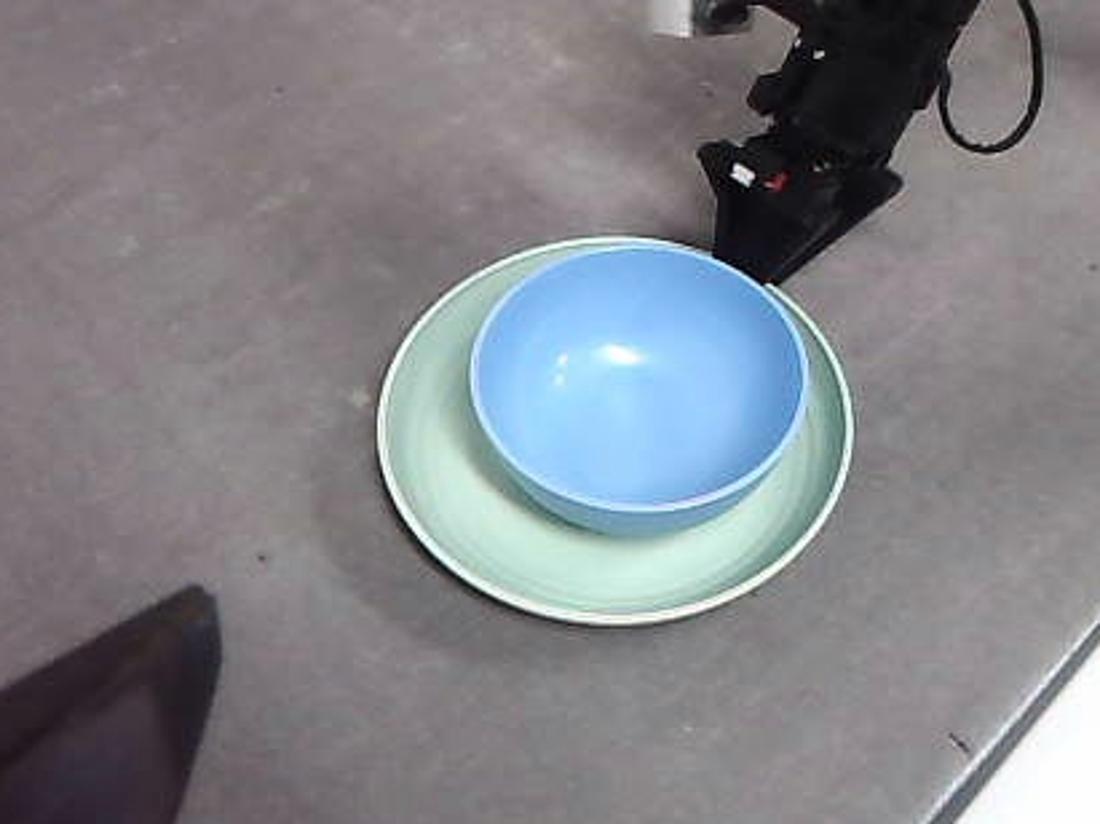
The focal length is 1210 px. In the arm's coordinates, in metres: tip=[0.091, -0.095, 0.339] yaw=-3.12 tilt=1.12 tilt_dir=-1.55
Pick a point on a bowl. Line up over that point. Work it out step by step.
Bowl: at (632, 381)
Spot straight below the gripper: below the picture
Offset right in the picture ≈ -0.019 m
Offset up in the picture ≈ 0.294 m
Picture right, in the arm's axes = (cos(yaw), sin(yaw)) = (cos(-3.12), sin(-3.12)) = (-1.000, -0.022)
Picture up, in the arm's axes = (-sin(yaw), cos(yaw)) = (0.022, -1.000)
Move = offset right × picture right + offset up × picture up = -0.019 × (-1.000, -0.022) + 0.294 × (0.022, -1.000) = (0.025, -0.294) m
Target = tip + move = (0.091, -0.095) + (0.025, -0.294) = (0.116, -0.389) m
Distance to move = √(0.025² + (-0.294)²) = 0.295 m
Lined up before the move (within 0.02 m)? 0.295 ≥ 0.02, so no
